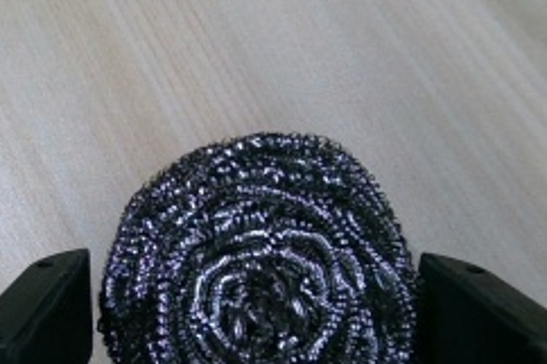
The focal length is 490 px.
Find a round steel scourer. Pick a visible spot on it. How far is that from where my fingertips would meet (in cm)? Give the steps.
Where the fingertips would meet: pixel (241, 272), depth ≈ 11.2 cm
Round steel scourer: pixel (258, 326), depth ≈ 8.0 cm
Forward = object depth − fingertip depth = 8.0 − 11.2 = -3.2 cm
Right of the fingertips ≈ 0.0 cm
Down from the fingertips ≈ 0.7 cm
Total distance = √(forward² + right² + down²) = √((-3.2)² + 0.0² + 0.7²) = 3.3 cm
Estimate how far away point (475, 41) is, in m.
0.122
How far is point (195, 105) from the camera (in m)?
0.123
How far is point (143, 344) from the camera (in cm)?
8.4
